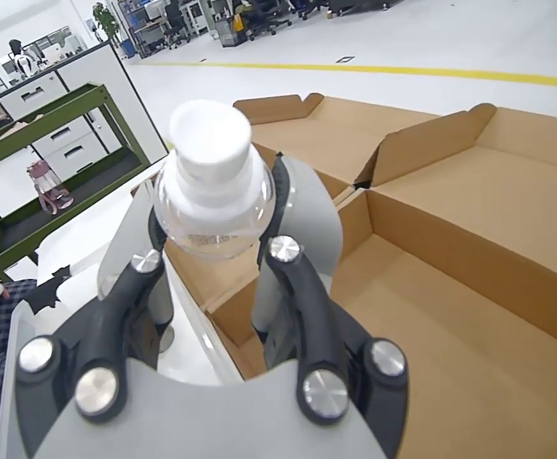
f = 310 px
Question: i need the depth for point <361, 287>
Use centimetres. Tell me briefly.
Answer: 34.4 centimetres, roughly.

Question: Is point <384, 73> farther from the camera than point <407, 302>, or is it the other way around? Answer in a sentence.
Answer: Point <384, 73> is further.

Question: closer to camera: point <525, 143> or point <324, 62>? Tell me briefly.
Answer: Should be point <525, 143>.

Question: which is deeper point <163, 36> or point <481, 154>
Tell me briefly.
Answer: Point <163, 36>.

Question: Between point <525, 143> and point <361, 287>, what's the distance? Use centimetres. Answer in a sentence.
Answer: The distance is about 28.1 centimetres.

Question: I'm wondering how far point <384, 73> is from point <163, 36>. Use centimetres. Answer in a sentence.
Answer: I'd say 502.4 centimetres.

